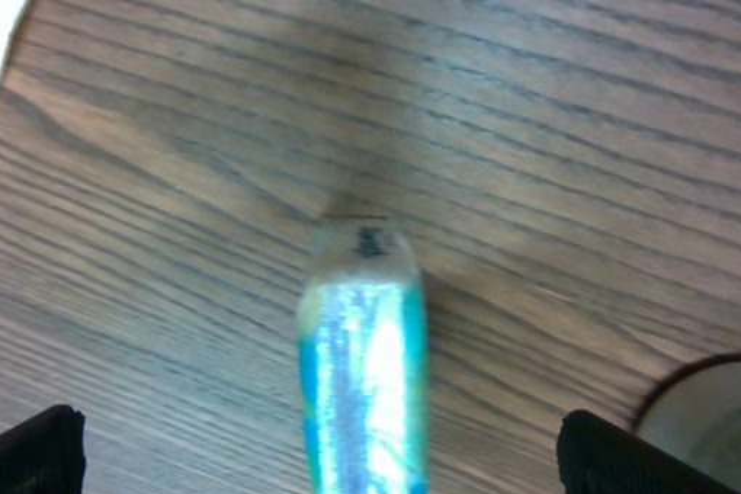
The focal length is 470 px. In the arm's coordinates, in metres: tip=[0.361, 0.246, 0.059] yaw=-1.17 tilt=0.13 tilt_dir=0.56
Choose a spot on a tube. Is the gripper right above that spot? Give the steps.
Tube: at (363, 334)
Spot straight below the gripper: (333, 399)
Offset right in the image ~ 0.007 m
Offset up in the image ~ 0.016 m
Image right, in the arm's axes = (cos(yaw), sin(yaw)) = (cos(-1.17), sin(-1.17)) = (0.390, -0.921)
Image up, in the arm's axes = (-sin(yaw), cos(yaw)) = (0.921, 0.390)
Move = offset right * image right + offset up * image up = 0.007 * (0.390, -0.921) + 0.016 * (0.921, 0.390) = (0.017, 0.000) m
New position = tip + move = (0.361, 0.246) + (0.017, 0.000) = (0.378, 0.246) m
Distance to move = sqrt(0.017**2 + 0.000**2) = 0.017 m
Lined up (within 0.02 m)? 0.017 < 0.02, so yes
